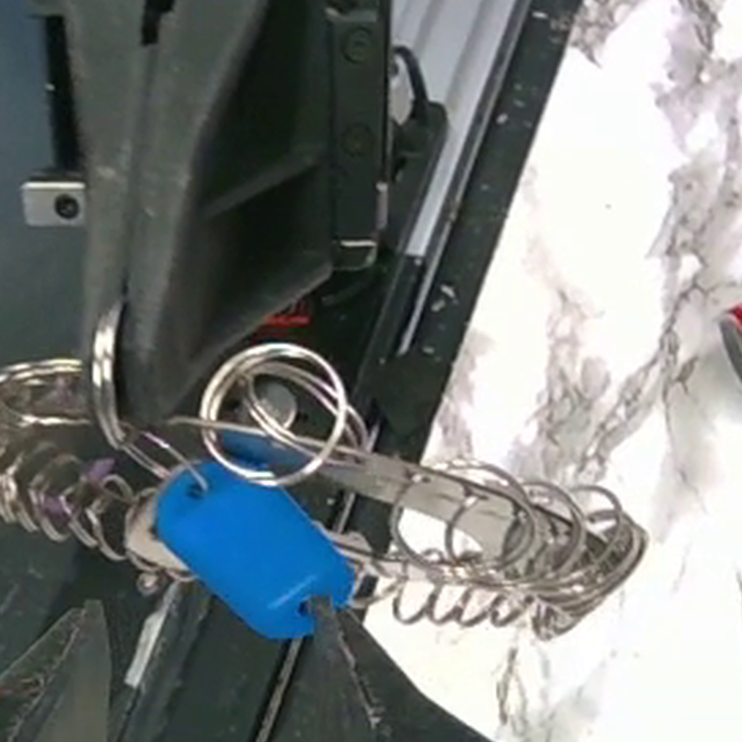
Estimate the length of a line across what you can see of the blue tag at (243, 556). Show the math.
Real size ≈ 1.9 cm
Edges: (210, 589), (295, 505)
Size in pixels = √((295 - 210)² + (589 - 505)²) = 120 px
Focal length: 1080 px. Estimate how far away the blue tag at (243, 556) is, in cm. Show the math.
Depth = focal length × real size / size in pixels = 1080 × 1.9 / 120 = 17.1 cm
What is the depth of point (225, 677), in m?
0.488
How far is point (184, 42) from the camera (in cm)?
17.3
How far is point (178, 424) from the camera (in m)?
0.163
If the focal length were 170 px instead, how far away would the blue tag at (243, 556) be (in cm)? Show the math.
Depth = focal length × real size / size in pixels = 170 × 1.9 / 120 = 2.7 cm
